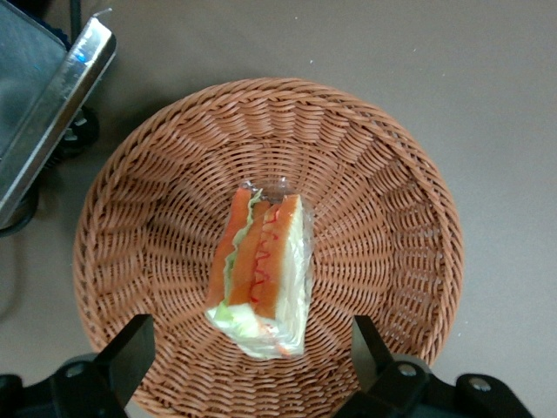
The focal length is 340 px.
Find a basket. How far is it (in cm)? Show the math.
Location: (374, 174)
Endpoints: (74, 247), (462, 247)
Apparent size = 462 − 74 = 388 px
Real size ≈ 28.6 cm
Depth = focal length × real size / apparent size = 340 × 28.6 / 388 = 25.1 cm
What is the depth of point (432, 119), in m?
0.293
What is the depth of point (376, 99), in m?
0.287
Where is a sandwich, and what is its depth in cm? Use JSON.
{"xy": [258, 271], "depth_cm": 19.0}
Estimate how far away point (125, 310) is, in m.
0.275
